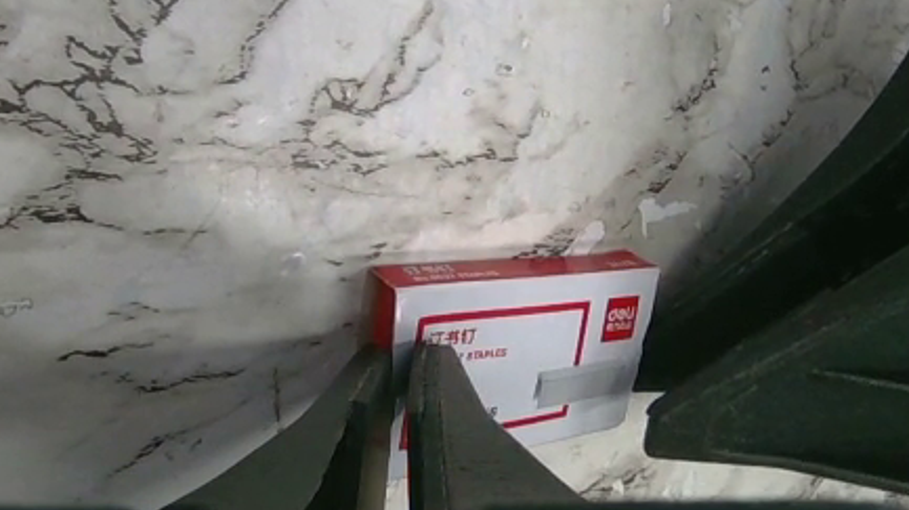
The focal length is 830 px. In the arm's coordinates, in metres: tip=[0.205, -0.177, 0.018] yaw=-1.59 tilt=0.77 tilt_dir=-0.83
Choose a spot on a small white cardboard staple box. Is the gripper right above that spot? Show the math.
Small white cardboard staple box: at (546, 332)
Going straight down, the gripper lands at: (380, 343)
Gap right in the picture ≈ 0.032 m
Gap up in the picture ≈ -0.003 m
Picture right, in the arm's axes = (cos(yaw), sin(yaw)) = (cos(-1.59), sin(-1.59)) = (-0.019, -1.000)
Picture up, in the arm's axes = (-sin(yaw), cos(yaw)) = (1.000, -0.019)
Move = gap right × picture right + gap up × picture up = 0.032 × (-0.019, -1.000) + (-0.003) × (1.000, -0.019) = (-0.004, -0.032) m
Target = tip + move = (0.205, -0.177) + (-0.004, -0.032) = (0.201, -0.209) m
Distance to move = √((-0.004)² + (-0.032)²) = 0.032 m
Lined up (within 0.02 m)? 0.032 ≥ 0.02, so no
